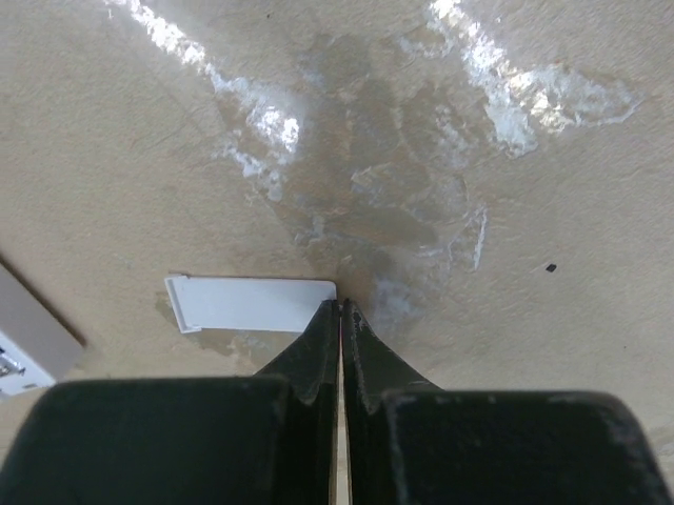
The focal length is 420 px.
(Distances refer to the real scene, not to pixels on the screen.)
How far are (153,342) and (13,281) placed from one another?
0.054 m

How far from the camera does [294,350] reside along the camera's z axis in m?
0.096

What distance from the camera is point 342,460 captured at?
91 millimetres

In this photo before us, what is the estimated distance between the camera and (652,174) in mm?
121

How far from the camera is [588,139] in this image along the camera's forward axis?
0.384 ft

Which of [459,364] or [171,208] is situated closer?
[171,208]

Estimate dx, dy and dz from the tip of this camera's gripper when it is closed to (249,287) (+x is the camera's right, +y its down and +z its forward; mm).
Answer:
(-34, -7, 3)

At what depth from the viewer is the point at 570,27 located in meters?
0.102

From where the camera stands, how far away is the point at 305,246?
0.464ft

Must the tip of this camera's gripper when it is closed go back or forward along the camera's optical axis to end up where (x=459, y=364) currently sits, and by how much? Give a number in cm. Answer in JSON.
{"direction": "forward", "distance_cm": 1.9}

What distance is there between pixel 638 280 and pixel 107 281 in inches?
7.53

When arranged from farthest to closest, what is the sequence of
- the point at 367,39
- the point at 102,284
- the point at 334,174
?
1. the point at 102,284
2. the point at 334,174
3. the point at 367,39

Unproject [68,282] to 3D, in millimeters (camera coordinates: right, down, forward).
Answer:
(-105, 9, 155)

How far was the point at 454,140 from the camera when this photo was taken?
0.119 meters

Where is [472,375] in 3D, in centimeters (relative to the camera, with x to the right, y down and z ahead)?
(5.3, 4.8, 17.2)

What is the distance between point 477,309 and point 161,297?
4.68 inches

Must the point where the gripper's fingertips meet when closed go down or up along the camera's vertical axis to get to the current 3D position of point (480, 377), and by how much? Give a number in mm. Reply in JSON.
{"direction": "down", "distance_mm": 32}

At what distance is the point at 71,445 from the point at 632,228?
0.502 feet

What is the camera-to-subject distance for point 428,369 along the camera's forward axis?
0.562 feet

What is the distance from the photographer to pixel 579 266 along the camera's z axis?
0.461 ft

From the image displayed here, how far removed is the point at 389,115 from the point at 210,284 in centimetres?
8.8

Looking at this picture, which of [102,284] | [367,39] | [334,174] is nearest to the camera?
[367,39]

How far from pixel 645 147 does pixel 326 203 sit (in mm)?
94

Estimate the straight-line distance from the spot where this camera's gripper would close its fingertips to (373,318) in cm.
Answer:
1.5

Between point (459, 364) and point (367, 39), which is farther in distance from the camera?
point (459, 364)

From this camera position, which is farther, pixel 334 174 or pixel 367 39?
pixel 334 174

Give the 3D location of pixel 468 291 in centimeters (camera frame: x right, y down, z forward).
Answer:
(4.4, 1.2, 14.9)
